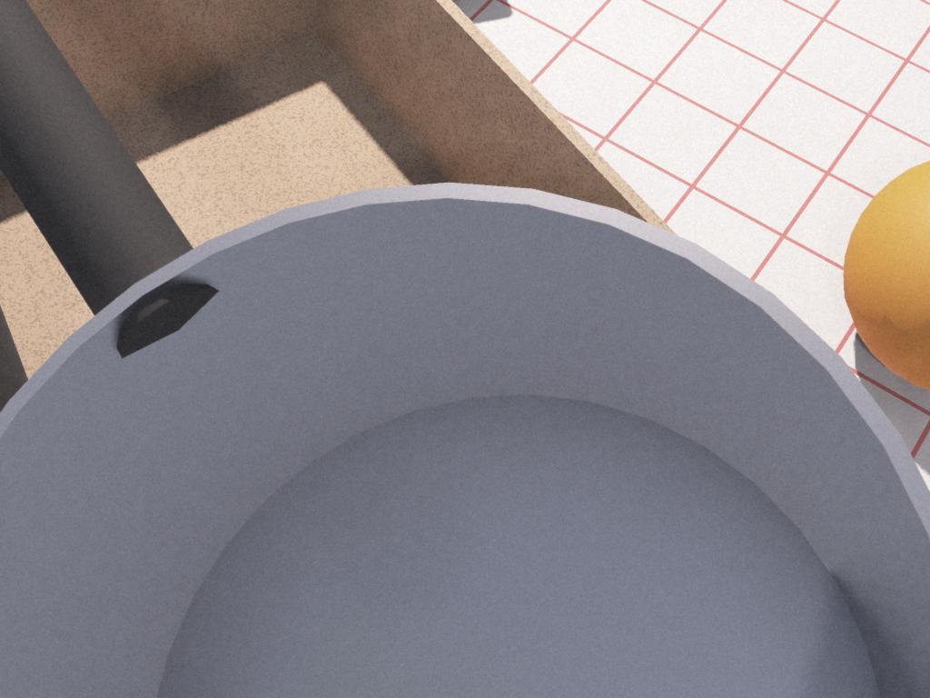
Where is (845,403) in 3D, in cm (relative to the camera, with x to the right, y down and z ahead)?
(5.8, 0.8, 19.9)

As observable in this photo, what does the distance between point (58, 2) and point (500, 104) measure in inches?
5.70

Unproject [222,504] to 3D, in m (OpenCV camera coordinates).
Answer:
(-0.055, 0.035, 0.296)

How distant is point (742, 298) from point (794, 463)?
55 mm

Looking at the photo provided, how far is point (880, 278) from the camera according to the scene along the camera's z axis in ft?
1.324

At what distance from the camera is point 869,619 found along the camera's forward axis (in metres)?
0.255

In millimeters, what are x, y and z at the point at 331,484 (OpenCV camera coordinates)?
(-31, 32, 308)

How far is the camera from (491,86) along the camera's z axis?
408mm

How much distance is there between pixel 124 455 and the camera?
0.844 ft

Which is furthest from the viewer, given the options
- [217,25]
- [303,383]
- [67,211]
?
[217,25]

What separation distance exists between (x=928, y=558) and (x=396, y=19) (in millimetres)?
302

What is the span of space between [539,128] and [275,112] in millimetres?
125

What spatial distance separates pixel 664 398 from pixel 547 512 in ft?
0.127

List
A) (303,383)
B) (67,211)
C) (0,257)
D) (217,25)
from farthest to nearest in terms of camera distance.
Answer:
(217,25), (0,257), (303,383), (67,211)

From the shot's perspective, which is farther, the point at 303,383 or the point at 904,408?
the point at 904,408

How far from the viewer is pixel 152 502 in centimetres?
27.3

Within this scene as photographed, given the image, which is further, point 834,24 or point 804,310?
point 834,24

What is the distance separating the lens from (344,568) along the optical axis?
0.983 ft

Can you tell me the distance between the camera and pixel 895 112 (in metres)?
0.510

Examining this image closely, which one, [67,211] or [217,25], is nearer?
[67,211]

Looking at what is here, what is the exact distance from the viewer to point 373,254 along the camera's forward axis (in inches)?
9.57

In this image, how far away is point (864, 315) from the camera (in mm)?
415

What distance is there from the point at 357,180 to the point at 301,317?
0.696ft
